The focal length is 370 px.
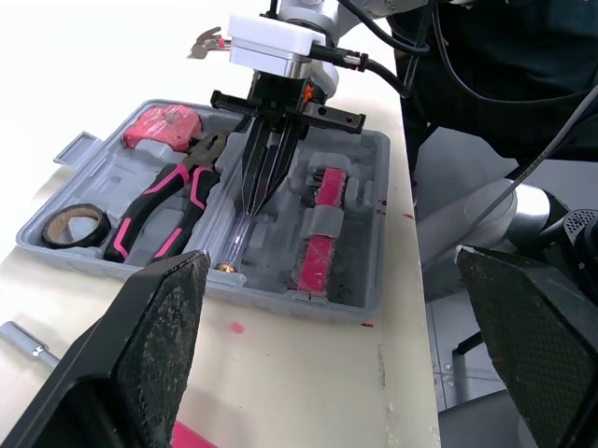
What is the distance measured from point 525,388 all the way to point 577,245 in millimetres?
321

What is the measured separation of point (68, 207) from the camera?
0.253m

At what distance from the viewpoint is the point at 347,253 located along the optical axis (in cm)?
24.8

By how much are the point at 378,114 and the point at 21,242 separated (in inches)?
13.22

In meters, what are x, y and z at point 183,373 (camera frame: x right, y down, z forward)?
(-0.026, 0.033, 0.080)

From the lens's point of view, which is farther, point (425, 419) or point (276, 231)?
point (276, 231)

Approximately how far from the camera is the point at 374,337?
221mm

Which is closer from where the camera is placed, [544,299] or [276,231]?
[544,299]

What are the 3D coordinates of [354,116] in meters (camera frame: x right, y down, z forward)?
(0.036, -0.072, 0.242)

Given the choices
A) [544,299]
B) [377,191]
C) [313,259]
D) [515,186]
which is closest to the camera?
[544,299]

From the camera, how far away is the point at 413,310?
0.773 feet

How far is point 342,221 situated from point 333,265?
0.037 meters

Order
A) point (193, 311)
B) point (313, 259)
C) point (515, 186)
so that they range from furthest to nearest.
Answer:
point (515, 186), point (313, 259), point (193, 311)

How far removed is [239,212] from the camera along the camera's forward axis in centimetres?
26.2

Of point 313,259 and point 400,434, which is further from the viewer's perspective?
point 313,259

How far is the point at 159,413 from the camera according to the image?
0.220 ft

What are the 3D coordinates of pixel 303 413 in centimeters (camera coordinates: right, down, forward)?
(0.1, 10.0, 19.2)

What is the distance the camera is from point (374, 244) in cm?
25.1

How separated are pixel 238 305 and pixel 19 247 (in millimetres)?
160

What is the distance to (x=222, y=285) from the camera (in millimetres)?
220

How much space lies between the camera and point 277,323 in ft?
0.729

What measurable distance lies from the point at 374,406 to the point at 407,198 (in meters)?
0.172
